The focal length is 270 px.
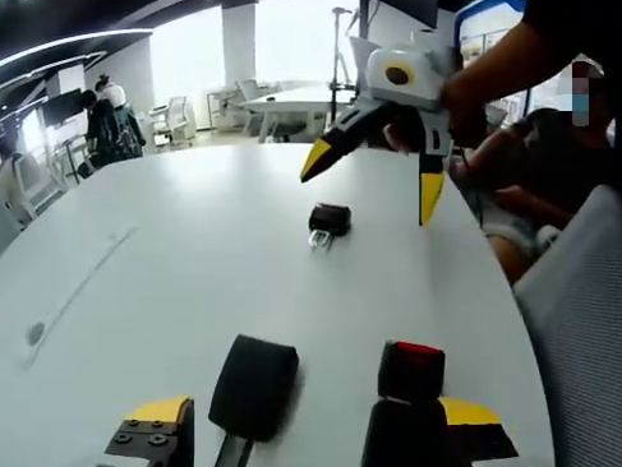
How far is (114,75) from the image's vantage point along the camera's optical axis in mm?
3318

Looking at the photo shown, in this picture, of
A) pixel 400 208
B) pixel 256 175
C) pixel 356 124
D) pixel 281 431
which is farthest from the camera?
pixel 256 175

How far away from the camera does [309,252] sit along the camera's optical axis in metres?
0.324

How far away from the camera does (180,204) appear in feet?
1.437

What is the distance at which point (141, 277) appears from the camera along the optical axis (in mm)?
286

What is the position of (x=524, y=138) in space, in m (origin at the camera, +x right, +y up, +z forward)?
(0.831, 0.411, 0.775)

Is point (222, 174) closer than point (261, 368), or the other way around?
point (261, 368)

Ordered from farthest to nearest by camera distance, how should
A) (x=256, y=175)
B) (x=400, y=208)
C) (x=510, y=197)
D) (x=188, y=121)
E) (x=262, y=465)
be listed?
(x=188, y=121) > (x=510, y=197) > (x=256, y=175) > (x=400, y=208) > (x=262, y=465)

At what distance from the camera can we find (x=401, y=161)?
606 mm

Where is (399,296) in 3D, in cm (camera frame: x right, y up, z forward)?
(9.1, -6.4, 26.4)

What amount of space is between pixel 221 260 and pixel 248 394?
0.607 ft

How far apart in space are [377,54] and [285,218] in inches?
9.87

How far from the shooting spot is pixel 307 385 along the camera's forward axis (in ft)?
0.612

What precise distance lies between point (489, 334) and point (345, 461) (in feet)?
0.617

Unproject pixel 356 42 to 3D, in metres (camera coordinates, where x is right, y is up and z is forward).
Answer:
(0.158, 0.674, 0.764)

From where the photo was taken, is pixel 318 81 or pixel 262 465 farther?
pixel 318 81

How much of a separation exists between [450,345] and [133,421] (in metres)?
0.248

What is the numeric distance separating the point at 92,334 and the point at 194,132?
14.027 ft

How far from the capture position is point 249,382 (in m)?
0.161

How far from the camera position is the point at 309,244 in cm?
33.4

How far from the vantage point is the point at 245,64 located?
365.2cm

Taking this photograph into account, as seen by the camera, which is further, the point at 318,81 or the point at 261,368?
the point at 318,81

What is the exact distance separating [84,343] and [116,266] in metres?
0.130
